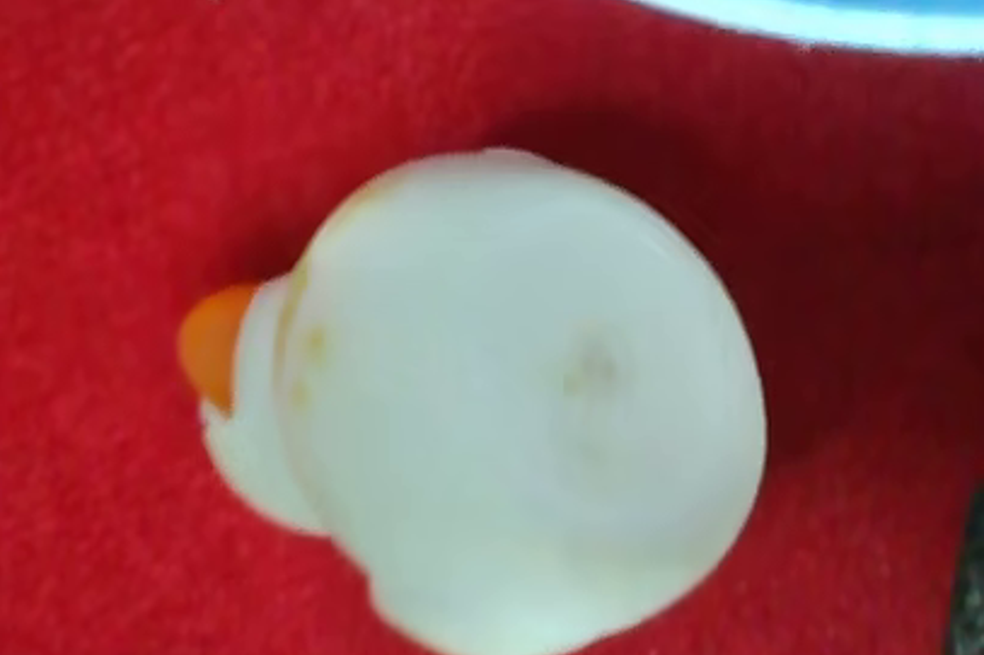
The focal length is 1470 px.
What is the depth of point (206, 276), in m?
0.159
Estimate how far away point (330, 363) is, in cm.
12.1
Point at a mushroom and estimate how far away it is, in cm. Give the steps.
Pixel: (513, 407)
Opposite edges: (363, 191), (665, 605)
Apparent span = sqrt((665 - 363)^2 + (605 - 191)^2) = 512 px
True span: about 4.4 cm
Depth = focal length * true span / apparent span = 1470 * 4.4 / 512 = 12.6 cm
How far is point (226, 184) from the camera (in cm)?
15.5
